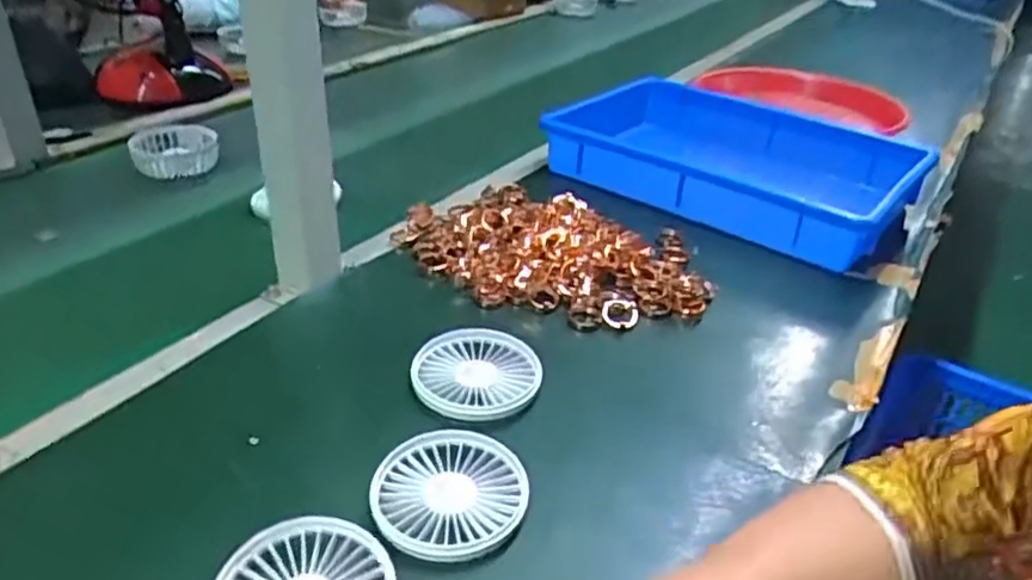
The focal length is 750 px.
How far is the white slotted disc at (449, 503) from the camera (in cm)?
43.7
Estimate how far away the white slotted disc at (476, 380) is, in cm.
52.8
